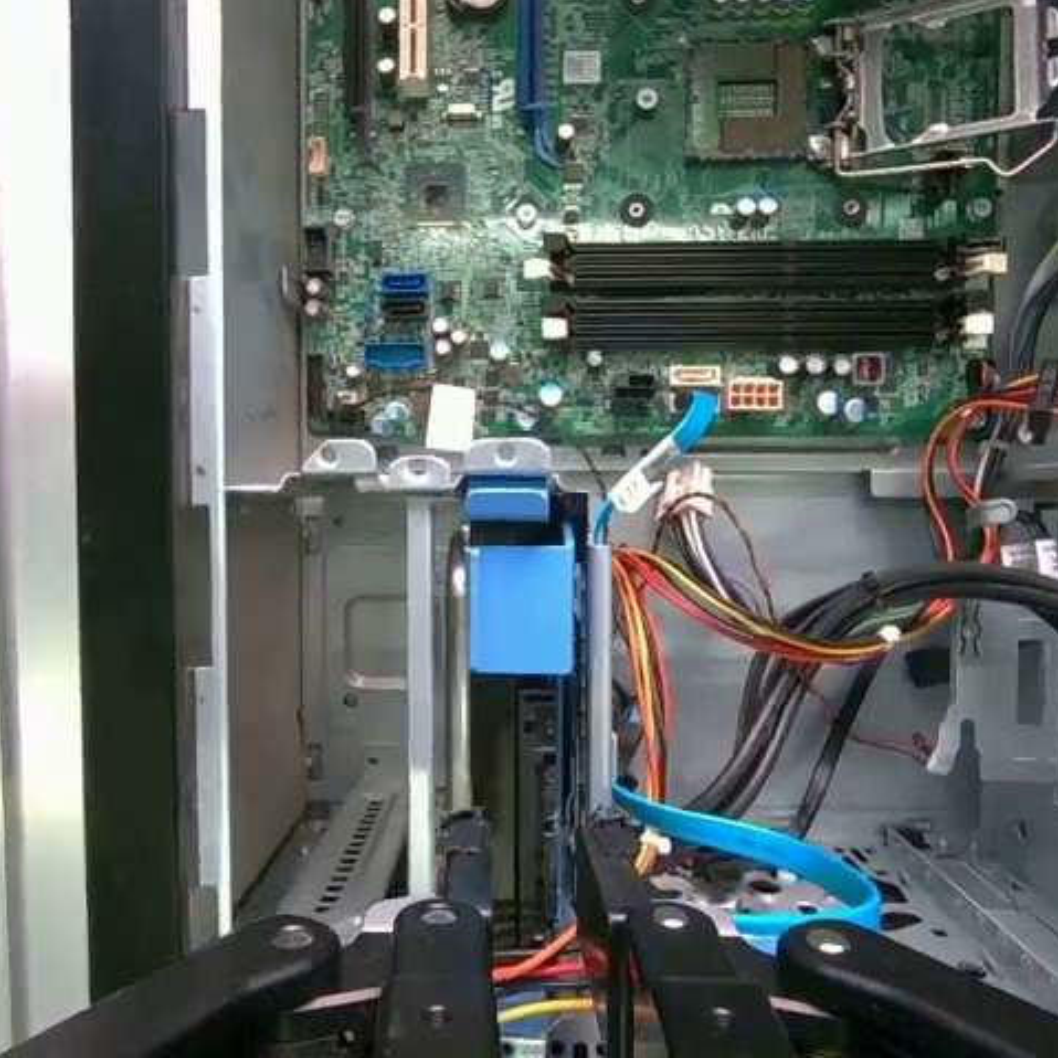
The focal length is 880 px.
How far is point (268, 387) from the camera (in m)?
0.28
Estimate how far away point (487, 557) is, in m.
0.18
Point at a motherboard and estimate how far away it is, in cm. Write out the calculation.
Position in the image: (586, 213)
Endpoints: (305, 220), (997, 220)
Apparent size = 997 − 305 = 692 px
Actual size ≈ 24.7 cm
Distance = focal length × actual size ÷ apparent size = 880 × 24.7 ÷ 692 = 31.4 cm
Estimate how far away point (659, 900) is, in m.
0.12
